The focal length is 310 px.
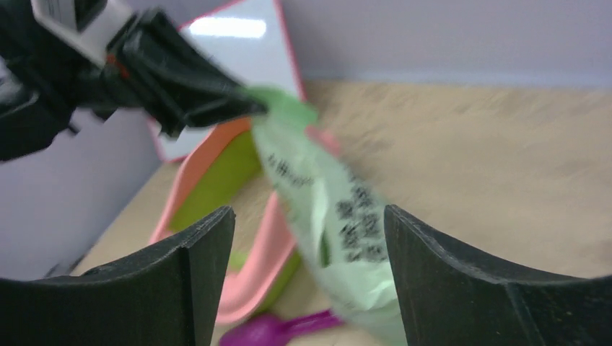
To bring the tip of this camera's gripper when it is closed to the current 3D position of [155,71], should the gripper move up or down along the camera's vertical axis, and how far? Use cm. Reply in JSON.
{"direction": "up", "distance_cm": 10.3}

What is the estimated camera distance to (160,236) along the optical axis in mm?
554

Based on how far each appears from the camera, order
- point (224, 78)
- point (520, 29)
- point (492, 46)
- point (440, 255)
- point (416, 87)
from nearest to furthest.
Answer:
point (440, 255)
point (224, 78)
point (520, 29)
point (492, 46)
point (416, 87)

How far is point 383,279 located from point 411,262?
0.150m

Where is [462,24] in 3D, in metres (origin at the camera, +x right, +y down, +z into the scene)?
(0.282, -0.287, 0.580)

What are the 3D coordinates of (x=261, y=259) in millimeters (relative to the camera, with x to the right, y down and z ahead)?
(-70, 114, 437)

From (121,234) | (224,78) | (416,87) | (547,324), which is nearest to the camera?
(547,324)

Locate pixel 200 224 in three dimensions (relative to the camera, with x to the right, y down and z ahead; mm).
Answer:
(-40, 17, 113)

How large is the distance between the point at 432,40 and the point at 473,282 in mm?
674

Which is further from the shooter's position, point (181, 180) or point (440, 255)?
point (181, 180)

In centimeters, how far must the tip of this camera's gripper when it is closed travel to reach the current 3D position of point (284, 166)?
17.0

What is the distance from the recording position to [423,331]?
0.317ft

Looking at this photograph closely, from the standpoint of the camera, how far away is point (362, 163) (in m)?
0.603

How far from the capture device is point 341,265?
262mm

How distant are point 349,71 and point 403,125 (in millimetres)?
247

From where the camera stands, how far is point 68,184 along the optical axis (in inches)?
29.53

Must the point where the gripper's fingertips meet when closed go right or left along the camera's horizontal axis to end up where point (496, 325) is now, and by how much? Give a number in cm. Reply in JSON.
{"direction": "right", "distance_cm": 3.7}

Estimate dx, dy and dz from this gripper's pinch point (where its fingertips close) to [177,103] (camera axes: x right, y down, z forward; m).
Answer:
(-0.120, -0.083, 0.132)

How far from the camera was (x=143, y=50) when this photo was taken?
0.800 ft

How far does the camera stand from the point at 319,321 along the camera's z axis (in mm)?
451

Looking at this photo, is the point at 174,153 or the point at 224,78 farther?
the point at 174,153

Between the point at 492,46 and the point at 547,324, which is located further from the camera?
the point at 492,46

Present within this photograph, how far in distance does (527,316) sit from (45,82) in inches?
14.55

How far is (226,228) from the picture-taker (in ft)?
0.444

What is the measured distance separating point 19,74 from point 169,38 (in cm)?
13.3

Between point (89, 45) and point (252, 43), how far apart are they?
498 mm

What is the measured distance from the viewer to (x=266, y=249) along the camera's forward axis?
44.0 cm
